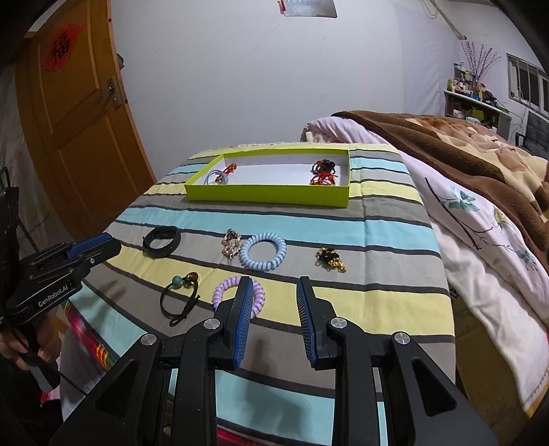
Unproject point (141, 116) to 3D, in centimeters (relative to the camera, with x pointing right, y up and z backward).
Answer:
(-86.8, 75.0, -103.9)

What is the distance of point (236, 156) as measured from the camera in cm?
44.4

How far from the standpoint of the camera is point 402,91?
4.089ft

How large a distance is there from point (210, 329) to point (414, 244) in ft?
0.757

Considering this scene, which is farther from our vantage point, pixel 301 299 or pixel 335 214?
pixel 335 214

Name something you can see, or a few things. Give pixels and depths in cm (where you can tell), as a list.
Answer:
- purple hair tie (259,294)
- green box (274,193): 29.8 cm
- orange door (79,113)

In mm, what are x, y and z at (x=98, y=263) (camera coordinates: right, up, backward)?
(-167, -31, -149)

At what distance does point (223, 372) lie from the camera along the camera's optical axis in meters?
0.140

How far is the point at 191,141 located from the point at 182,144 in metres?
0.065

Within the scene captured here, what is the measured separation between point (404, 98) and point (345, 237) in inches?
73.80

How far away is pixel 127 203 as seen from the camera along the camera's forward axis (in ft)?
3.541

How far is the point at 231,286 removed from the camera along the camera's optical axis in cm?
20.9

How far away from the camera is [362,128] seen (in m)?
0.578

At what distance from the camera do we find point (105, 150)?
2.745 feet

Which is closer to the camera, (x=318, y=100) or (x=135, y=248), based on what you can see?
(x=135, y=248)

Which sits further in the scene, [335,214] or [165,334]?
[335,214]

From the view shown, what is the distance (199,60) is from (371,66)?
1224 millimetres

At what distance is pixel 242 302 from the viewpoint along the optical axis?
94 millimetres
